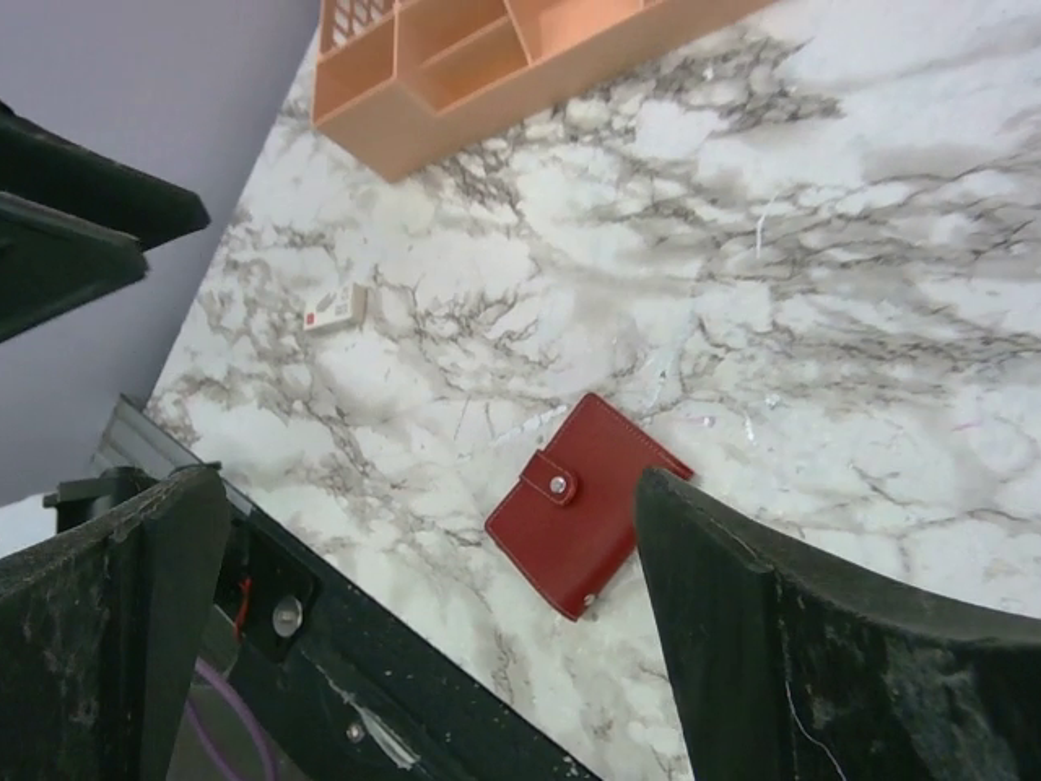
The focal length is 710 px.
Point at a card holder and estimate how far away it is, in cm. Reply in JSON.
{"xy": [560, 524], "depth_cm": 39.4}
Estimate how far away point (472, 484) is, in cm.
45.9
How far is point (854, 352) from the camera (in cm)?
34.5
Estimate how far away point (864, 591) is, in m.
0.080
